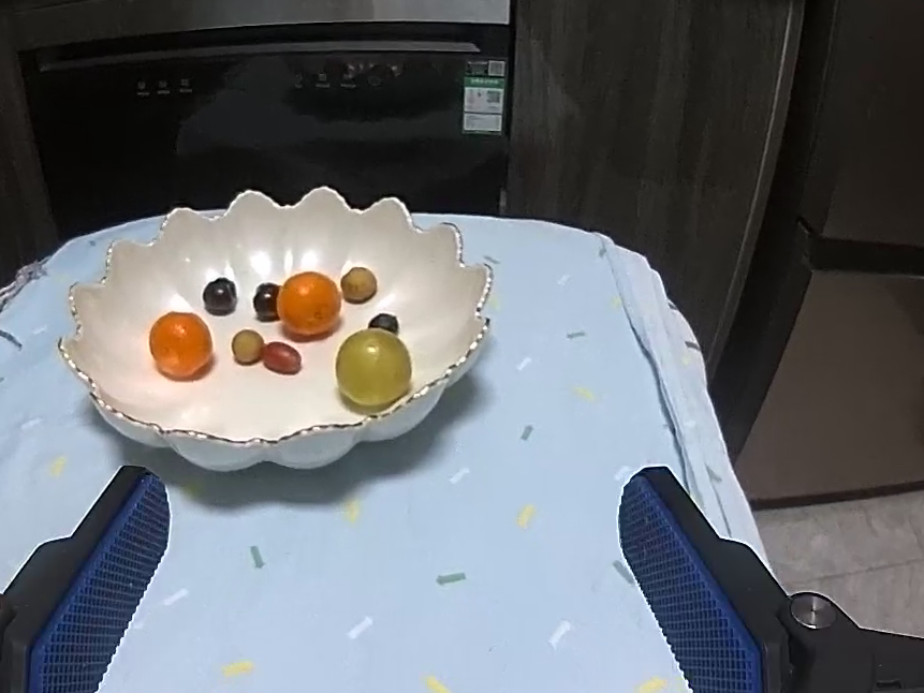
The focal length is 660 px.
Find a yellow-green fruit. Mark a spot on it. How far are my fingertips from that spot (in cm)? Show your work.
Where the fingertips would meet: pixel (400, 465), depth ≈ 12.9 cm
Yellow-green fruit: pixel (372, 370), depth ≈ 39.4 cm
Forward = object depth - fingertip depth = 39.4 - 12.9 = 26.5 cm
Right of the fingertips ≈ -1.4 cm
Down from the fingertips ≈ 1.6 cm
Total distance = sqrt(forward^2 + right^2 + down^2) = sqrt(26.5^2 + (-1.4)^2 + 1.6^2) = 26.6 cm
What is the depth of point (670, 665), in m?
0.253
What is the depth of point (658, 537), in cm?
9.5
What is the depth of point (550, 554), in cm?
31.9
